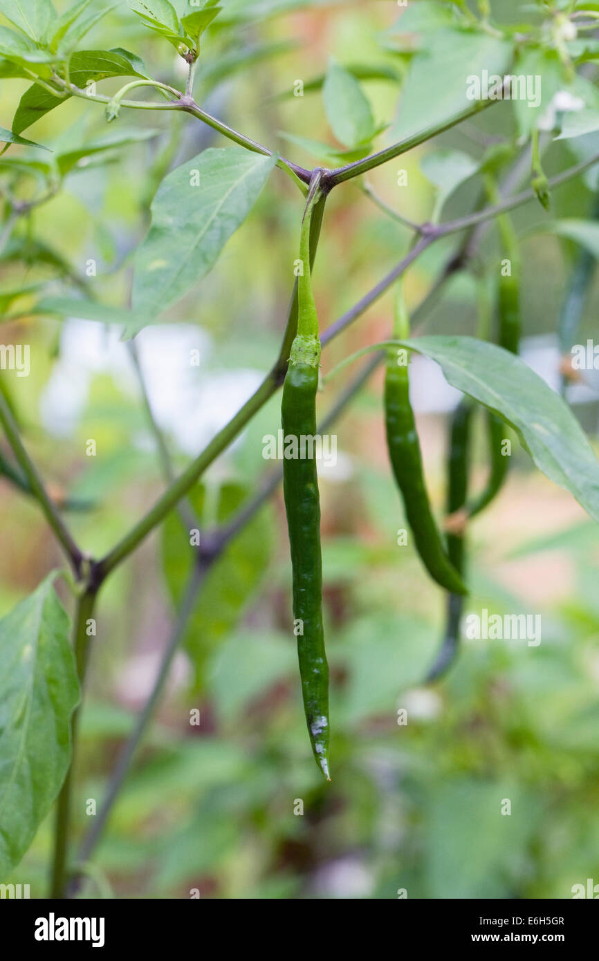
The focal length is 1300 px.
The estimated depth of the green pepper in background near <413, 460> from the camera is 323 millimetres.
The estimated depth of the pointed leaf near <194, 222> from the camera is 274 millimetres.
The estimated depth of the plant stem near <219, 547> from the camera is 406 millimetres.
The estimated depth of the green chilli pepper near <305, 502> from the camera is 276 millimetres.
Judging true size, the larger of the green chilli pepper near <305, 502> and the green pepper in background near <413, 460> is the green chilli pepper.
